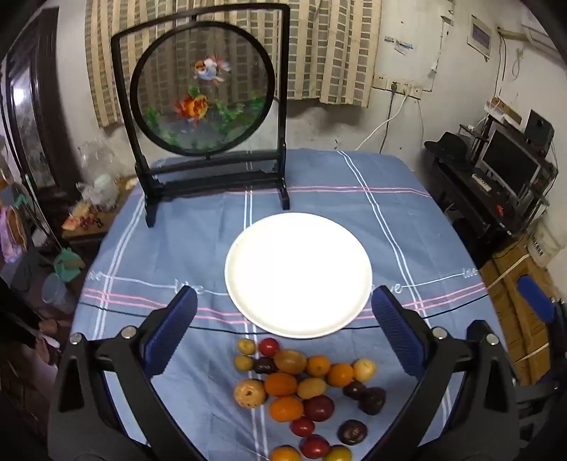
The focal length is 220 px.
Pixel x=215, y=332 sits 306mm from the camera.
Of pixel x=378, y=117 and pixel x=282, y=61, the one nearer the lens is pixel x=282, y=61.
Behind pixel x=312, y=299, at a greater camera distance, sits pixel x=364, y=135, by 772mm.
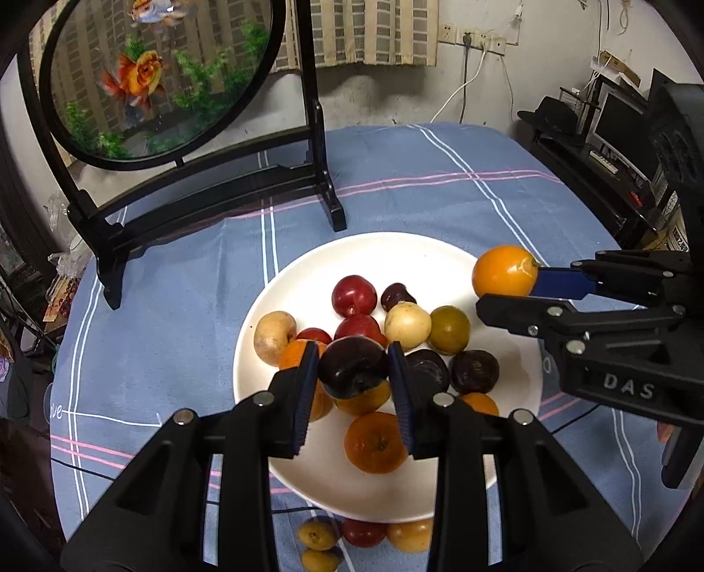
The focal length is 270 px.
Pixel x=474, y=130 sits 478mm from the camera.
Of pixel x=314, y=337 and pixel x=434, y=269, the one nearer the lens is pixel x=314, y=337.
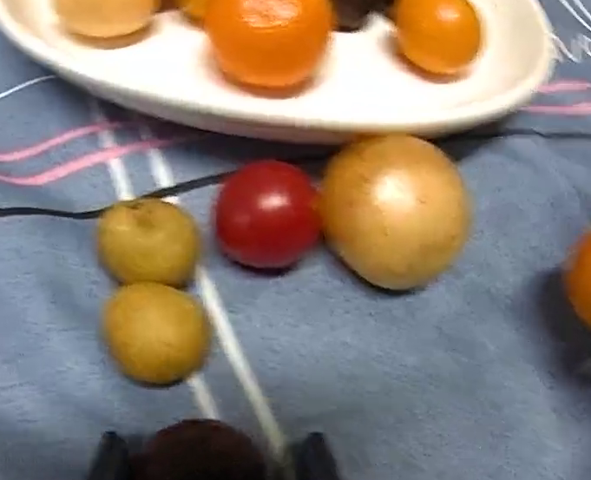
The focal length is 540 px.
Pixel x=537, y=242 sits 185mm from the camera.
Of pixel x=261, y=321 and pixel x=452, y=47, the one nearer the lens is pixel x=261, y=321.
